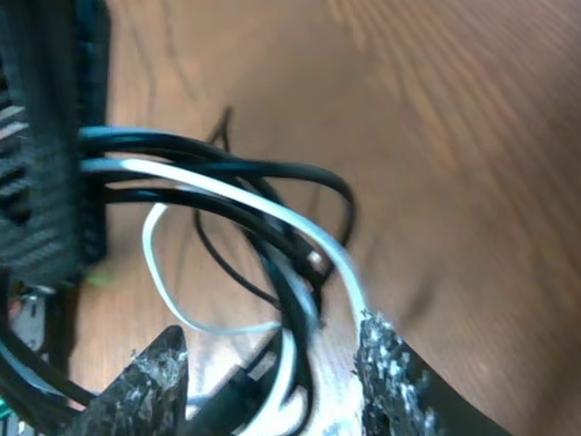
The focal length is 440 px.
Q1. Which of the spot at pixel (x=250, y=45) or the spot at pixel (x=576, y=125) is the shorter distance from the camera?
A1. spot at pixel (x=576, y=125)

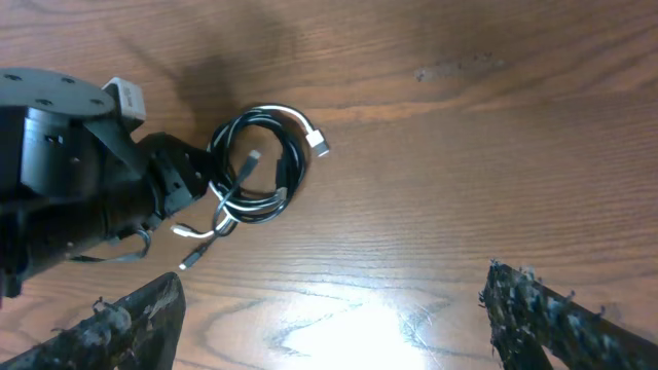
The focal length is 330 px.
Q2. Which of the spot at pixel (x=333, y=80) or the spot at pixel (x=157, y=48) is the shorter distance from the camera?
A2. spot at pixel (x=333, y=80)

